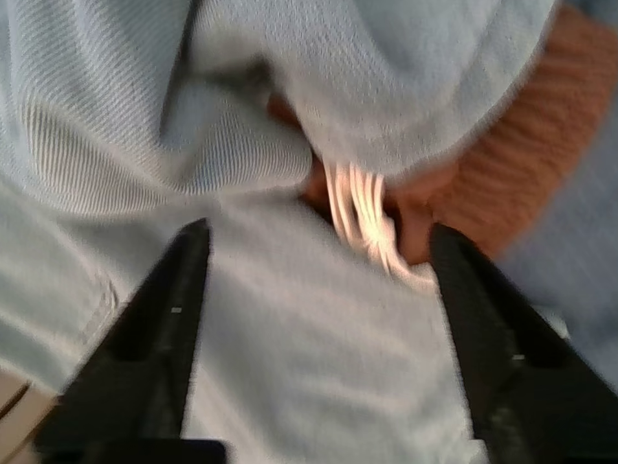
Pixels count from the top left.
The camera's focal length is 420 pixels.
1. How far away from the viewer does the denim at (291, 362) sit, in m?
~0.233 m.
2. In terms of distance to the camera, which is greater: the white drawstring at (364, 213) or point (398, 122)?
The white drawstring at (364, 213).
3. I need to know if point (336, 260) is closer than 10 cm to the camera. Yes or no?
No.
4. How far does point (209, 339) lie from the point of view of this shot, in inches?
~9.3 in.
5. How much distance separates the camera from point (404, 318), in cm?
~19.6 cm.
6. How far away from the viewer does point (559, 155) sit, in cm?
~15.0 cm.
